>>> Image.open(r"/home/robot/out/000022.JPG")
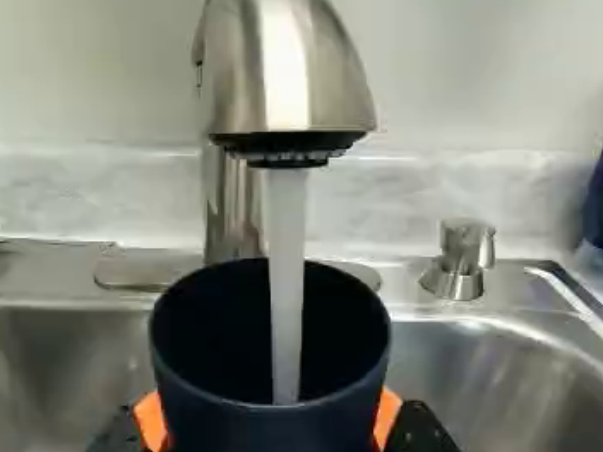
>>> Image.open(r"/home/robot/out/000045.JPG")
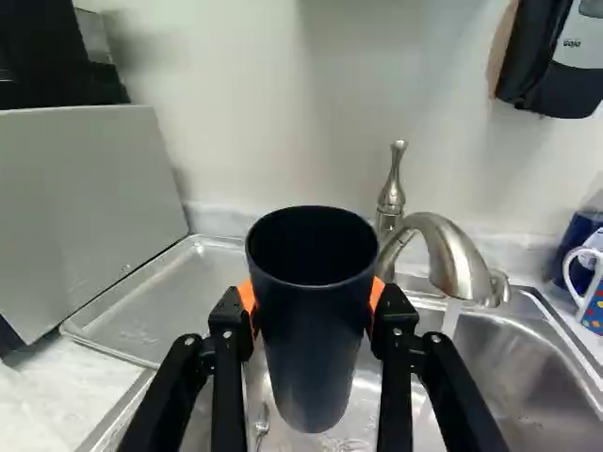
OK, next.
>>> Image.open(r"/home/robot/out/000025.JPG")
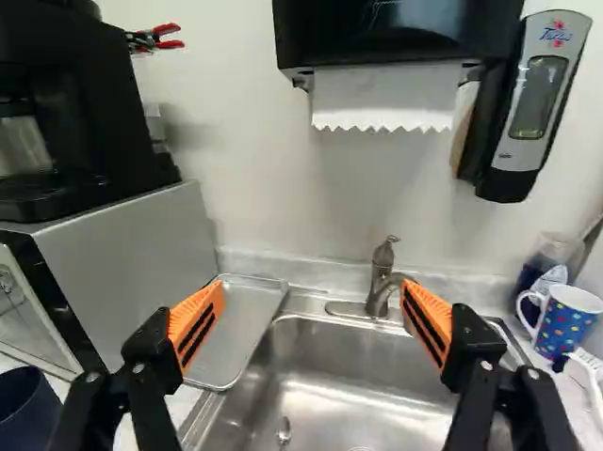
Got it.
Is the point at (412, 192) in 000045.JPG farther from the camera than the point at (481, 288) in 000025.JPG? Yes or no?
no
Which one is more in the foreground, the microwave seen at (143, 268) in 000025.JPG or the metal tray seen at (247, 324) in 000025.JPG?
the microwave
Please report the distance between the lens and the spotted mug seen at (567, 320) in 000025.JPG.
411 mm
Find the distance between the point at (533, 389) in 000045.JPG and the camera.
354 mm
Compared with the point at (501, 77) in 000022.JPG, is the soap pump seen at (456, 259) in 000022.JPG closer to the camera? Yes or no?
yes
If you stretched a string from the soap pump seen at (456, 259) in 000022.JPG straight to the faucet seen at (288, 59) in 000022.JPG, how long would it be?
283 mm
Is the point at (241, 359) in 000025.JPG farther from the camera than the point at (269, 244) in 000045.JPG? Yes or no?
yes
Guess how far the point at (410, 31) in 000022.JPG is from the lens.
408 mm
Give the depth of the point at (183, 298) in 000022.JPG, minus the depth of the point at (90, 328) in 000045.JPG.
-235 mm
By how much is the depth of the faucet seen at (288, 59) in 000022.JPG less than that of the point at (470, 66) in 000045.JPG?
243 mm
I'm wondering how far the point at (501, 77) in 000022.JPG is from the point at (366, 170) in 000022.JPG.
142 mm
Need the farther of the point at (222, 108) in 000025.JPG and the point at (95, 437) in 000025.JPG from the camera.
the point at (222, 108) in 000025.JPG
